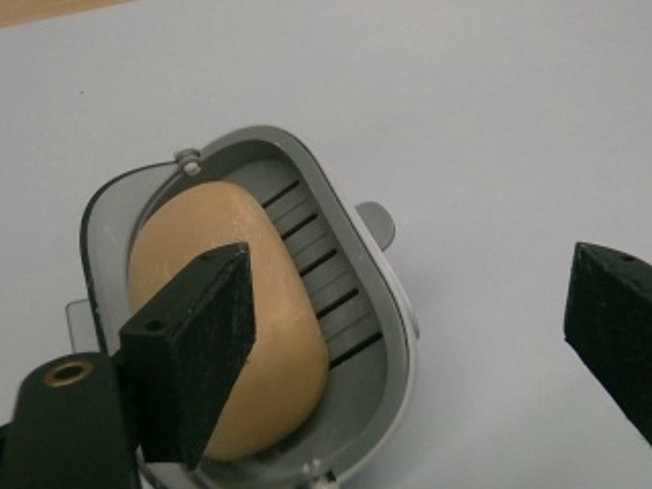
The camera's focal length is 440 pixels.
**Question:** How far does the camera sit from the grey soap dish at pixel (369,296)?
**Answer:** approx. 14.0 cm

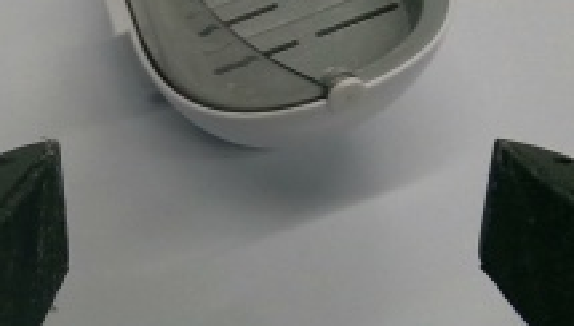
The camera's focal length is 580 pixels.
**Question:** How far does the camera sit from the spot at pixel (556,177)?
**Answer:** approx. 8.7 cm

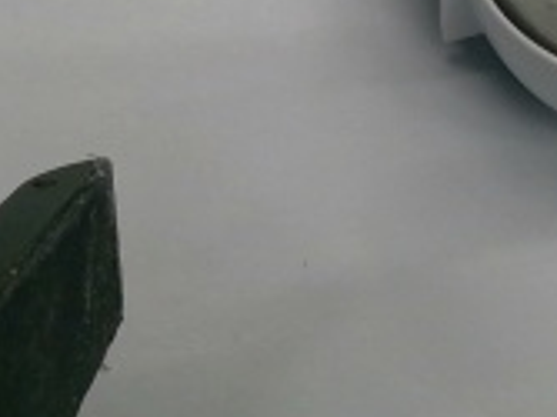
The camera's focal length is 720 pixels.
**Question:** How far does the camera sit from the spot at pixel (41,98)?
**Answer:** approx. 16.6 cm

